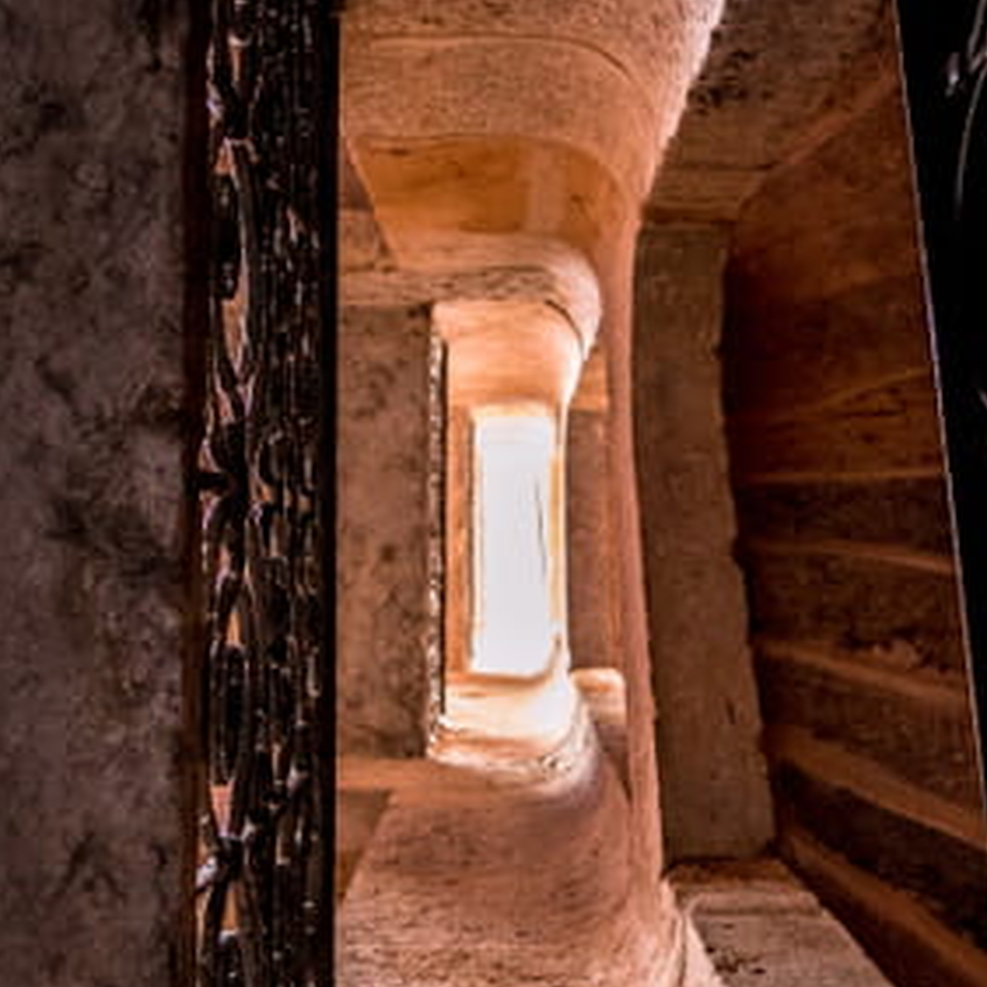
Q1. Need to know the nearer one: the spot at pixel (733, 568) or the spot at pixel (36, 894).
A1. the spot at pixel (36, 894)

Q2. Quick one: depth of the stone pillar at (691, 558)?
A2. 10.3 ft

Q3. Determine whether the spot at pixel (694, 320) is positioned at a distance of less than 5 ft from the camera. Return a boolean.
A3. false

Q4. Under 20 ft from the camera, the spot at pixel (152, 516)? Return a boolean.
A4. true

